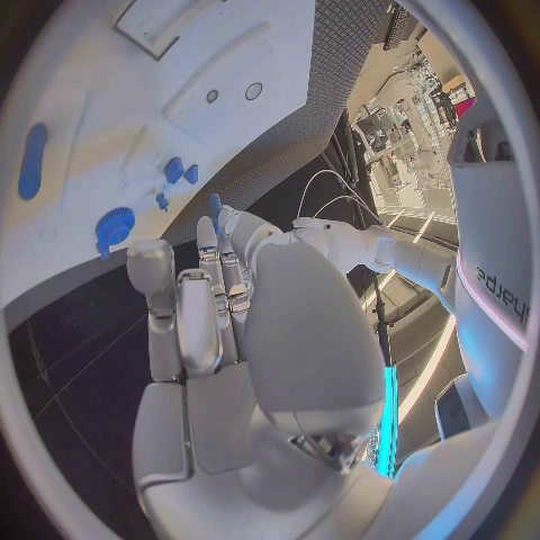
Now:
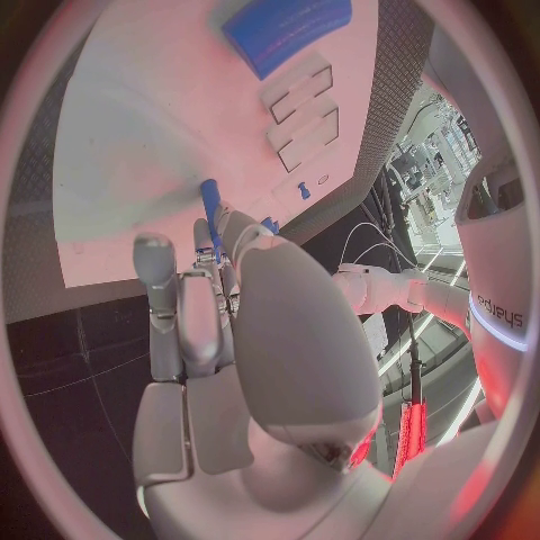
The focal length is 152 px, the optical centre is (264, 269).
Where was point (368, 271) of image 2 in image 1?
[330, 227]
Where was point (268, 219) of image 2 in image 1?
[175, 162]
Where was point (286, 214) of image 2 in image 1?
[210, 155]
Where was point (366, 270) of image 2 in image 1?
[327, 226]
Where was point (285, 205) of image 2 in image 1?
[201, 138]
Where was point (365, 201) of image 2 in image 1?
[325, 151]
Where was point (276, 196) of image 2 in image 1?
[175, 122]
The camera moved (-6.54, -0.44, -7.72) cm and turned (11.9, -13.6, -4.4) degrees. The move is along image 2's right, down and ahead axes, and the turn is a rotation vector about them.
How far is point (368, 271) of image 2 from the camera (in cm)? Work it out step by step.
In image 1: (330, 227)
Lens distortion: too large to triangulate
Depth ≈ 34.0 cm
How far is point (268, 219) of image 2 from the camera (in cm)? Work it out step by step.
In image 1: (175, 162)
Lens distortion: too large to triangulate
Depth ≈ 26.2 cm
